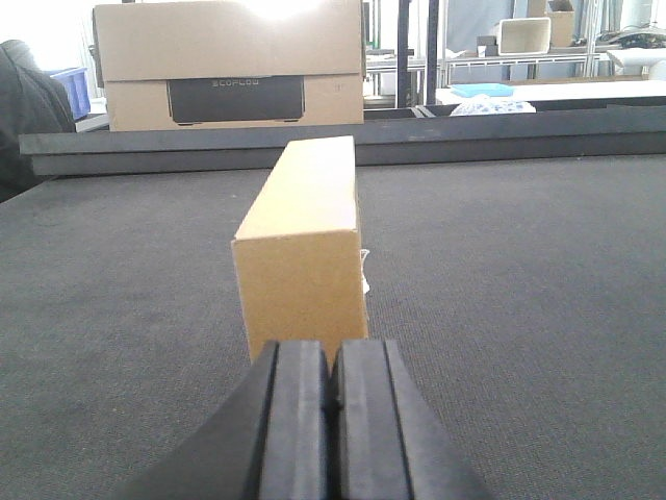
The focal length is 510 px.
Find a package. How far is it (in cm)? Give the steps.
Location: (304, 245)
Edges: (233, 258), (360, 248)
Size in the image = sqrt((360 - 233)^2 + (258 - 248)^2) = 127 px
Real size: about 5.4 cm
Distance = focal length * real size / size in the image = 510 * 5.4 / 127 = 21.7 cm
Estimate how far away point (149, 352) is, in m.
0.418
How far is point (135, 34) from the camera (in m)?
0.919
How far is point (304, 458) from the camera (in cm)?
7.6
